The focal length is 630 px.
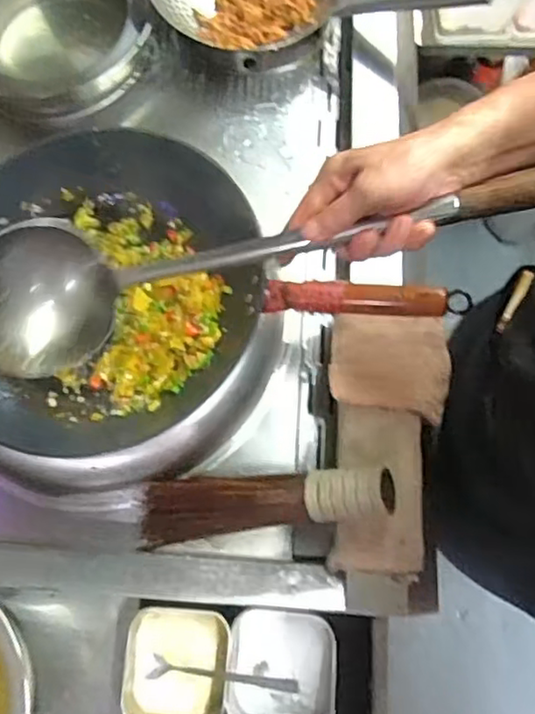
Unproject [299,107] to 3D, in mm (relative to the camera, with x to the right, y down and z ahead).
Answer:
(46, -366, 881)

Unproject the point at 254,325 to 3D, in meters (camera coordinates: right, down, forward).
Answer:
(-0.015, -0.038, 0.724)

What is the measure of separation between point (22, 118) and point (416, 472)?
72.3 centimetres

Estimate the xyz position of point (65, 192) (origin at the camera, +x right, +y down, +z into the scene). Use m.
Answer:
(-0.251, -0.204, 0.764)

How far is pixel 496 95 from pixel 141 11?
0.657 meters

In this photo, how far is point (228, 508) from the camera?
0.706 m

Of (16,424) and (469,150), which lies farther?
(16,424)

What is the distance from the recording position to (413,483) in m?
0.685

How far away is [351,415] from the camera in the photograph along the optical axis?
2.322 ft

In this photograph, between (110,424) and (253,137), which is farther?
(253,137)

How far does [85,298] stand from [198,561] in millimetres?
317

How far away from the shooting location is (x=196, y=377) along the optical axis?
0.722 metres

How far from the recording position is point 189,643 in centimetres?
73.0

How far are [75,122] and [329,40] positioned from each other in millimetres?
401

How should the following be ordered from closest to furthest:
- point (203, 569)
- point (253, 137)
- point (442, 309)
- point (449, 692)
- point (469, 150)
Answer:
point (469, 150), point (442, 309), point (203, 569), point (253, 137), point (449, 692)

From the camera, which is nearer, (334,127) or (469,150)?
(469,150)

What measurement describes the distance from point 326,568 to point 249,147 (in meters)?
0.537

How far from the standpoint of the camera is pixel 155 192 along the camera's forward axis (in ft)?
2.499

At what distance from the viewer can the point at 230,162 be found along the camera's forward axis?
0.843 m

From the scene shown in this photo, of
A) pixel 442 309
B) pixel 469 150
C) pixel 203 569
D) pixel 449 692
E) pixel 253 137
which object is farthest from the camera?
pixel 449 692

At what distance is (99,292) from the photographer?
1.855 feet

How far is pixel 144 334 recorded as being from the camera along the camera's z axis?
77.3 centimetres

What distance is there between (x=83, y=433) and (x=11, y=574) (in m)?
0.158
